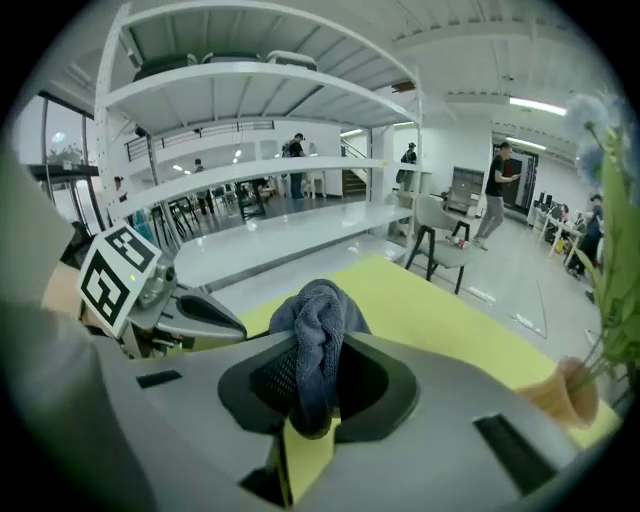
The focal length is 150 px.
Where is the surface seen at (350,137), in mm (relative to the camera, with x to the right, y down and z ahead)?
(1083, -4479, 4822)

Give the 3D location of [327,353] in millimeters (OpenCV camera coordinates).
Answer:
(3, 62, 85)

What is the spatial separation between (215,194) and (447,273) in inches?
232.67

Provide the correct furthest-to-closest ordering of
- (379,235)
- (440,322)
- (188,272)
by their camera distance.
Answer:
1. (379,235)
2. (188,272)
3. (440,322)

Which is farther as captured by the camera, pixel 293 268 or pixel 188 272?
pixel 293 268

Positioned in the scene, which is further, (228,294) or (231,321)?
(228,294)

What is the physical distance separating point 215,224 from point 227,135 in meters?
4.074

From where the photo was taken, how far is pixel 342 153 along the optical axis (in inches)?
124.22

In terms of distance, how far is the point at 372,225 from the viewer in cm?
103.1

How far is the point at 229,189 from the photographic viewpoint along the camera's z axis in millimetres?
4457

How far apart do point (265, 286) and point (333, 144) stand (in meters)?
3.502

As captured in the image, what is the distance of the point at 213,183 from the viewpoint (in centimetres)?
45.2

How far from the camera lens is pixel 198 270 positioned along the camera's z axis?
1.913 ft

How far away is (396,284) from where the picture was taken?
0.920 ft

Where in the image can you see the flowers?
(599, 113)

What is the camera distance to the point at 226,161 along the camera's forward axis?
4583 millimetres

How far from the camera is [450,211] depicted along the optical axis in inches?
128.43

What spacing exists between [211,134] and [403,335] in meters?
7.062
